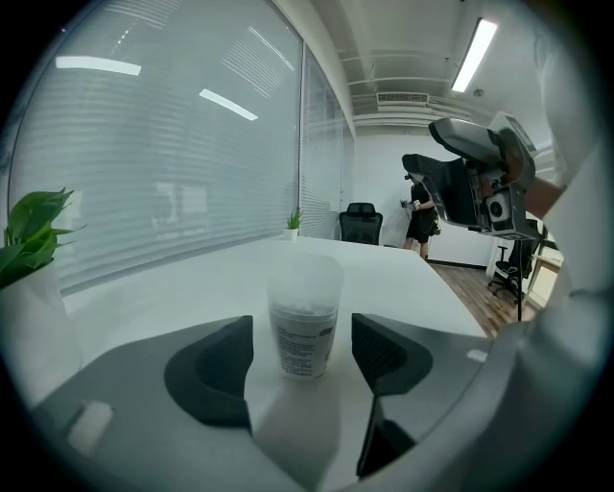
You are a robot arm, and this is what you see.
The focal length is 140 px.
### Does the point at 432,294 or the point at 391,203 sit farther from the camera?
the point at 391,203

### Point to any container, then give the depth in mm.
306,323, 70 mm

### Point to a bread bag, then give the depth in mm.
No bread bag in view, so I can't say.

